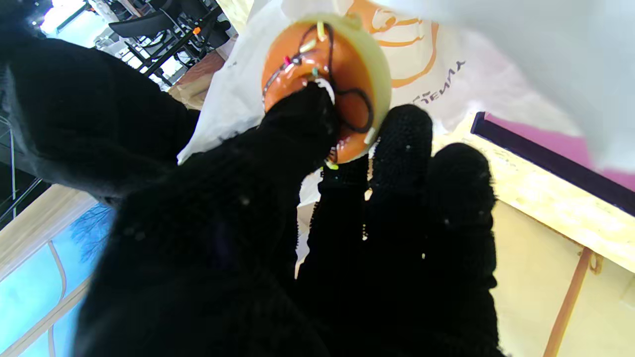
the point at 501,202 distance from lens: 16.4 in
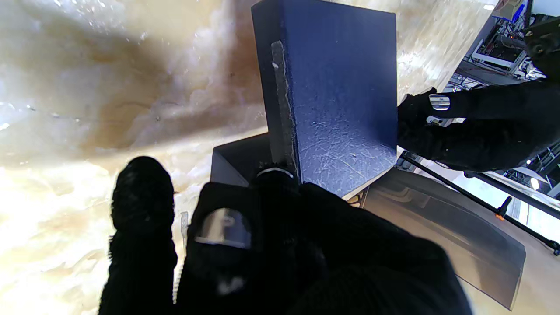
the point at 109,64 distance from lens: 5.4 in
